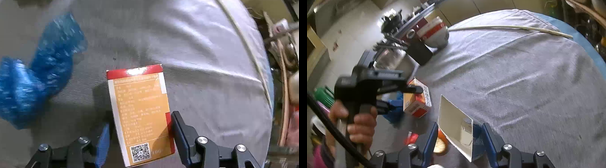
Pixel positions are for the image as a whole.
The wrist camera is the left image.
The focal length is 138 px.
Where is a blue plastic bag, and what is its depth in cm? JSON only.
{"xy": [32, 78], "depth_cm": 9.2}
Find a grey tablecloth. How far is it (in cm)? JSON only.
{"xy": [186, 37], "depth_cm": 20.3}
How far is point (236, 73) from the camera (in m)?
0.23
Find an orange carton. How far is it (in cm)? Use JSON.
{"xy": [140, 115], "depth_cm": 10.2}
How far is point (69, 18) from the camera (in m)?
0.12
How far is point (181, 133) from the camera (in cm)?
8.7
